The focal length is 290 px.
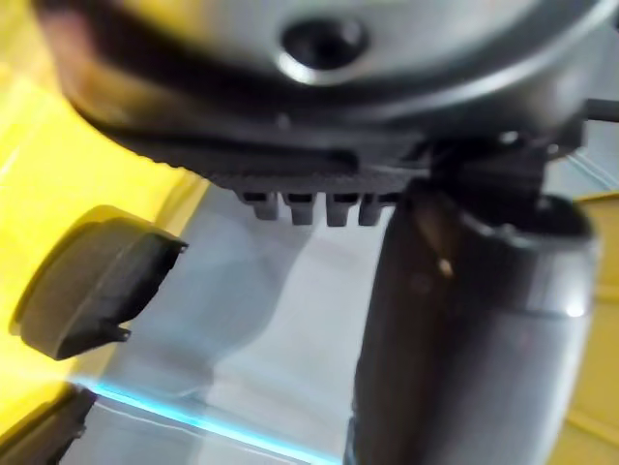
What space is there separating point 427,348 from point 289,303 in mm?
580

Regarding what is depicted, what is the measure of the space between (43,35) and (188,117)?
0.022 metres

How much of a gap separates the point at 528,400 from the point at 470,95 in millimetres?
47

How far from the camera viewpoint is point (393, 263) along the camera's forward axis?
5.6 centimetres

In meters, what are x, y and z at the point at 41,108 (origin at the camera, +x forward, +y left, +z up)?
(0.155, 0.153, 0.077)

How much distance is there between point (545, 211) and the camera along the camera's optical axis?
46mm

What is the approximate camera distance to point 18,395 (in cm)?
26.6

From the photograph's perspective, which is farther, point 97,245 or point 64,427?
point 64,427

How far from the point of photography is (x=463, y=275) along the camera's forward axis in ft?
0.147

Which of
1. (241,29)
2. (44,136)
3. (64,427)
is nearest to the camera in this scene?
(241,29)

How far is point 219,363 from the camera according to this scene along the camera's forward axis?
0.568 m

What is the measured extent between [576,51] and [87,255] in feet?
0.956

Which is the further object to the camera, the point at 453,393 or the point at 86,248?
the point at 86,248

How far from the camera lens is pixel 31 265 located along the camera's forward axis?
20.2 centimetres

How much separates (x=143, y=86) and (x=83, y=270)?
244 millimetres

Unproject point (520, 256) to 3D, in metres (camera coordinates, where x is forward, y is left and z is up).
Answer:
(0.041, -0.028, -0.001)

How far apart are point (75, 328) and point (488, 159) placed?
1.051ft

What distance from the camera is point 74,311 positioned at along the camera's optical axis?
0.224 metres

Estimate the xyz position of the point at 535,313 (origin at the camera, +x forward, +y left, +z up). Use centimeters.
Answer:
(4.2, -3.1, -0.9)

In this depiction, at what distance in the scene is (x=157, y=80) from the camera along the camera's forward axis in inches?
1.68

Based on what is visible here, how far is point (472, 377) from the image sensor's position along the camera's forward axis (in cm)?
4.6

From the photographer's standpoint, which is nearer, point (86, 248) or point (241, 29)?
point (241, 29)

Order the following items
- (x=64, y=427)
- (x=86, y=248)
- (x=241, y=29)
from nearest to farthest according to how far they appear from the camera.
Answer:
(x=241, y=29)
(x=86, y=248)
(x=64, y=427)
